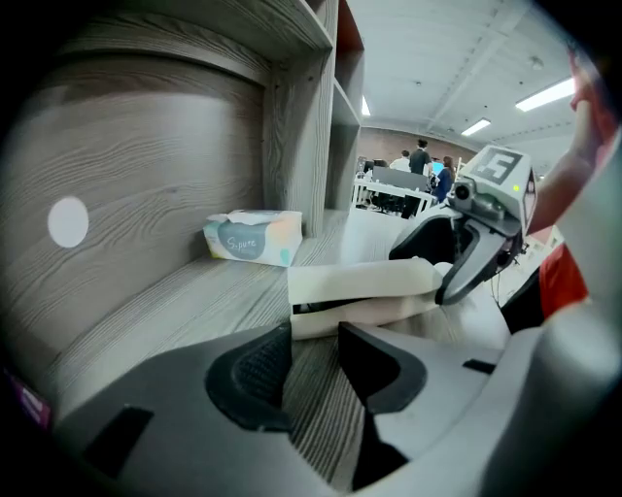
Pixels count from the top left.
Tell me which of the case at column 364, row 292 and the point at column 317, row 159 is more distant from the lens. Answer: the point at column 317, row 159
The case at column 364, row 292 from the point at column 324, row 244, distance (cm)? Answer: 15.3 cm
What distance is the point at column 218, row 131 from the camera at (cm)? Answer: 15.7 cm
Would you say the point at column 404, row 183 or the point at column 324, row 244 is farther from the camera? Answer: the point at column 404, row 183
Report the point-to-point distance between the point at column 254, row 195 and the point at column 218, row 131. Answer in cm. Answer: 12.9 cm
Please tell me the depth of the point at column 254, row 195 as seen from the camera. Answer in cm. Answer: 26.4 cm
